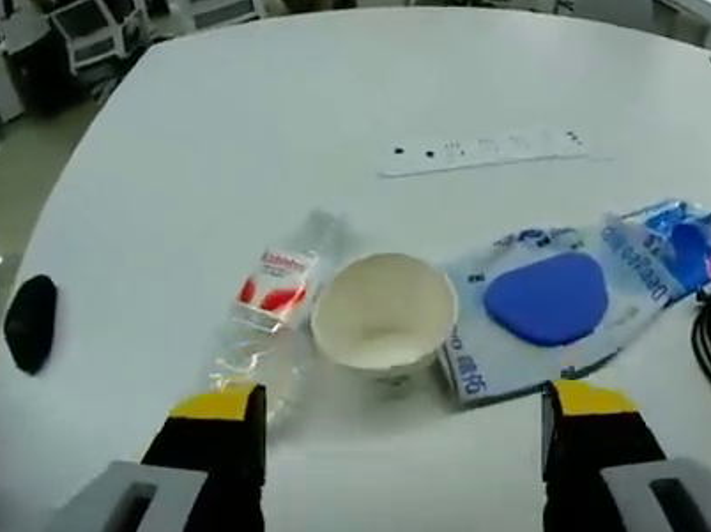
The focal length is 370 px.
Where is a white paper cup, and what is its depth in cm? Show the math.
Location: (384, 313)
Edge pixels: (313, 311), (457, 311)
Span in pixels = 457 - 313 = 144 px
Real span ≈ 7.4 cm
Depth = focal length * real span / span in pixels = 370 * 7.4 / 144 = 19.0 cm
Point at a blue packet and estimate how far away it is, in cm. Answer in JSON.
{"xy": [671, 243], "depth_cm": 31.0}
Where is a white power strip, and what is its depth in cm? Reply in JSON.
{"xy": [489, 151], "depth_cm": 41.0}
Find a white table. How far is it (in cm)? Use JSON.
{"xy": [356, 83], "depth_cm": 50.8}
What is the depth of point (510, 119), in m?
0.460
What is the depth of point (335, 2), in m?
2.511
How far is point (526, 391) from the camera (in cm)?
23.2
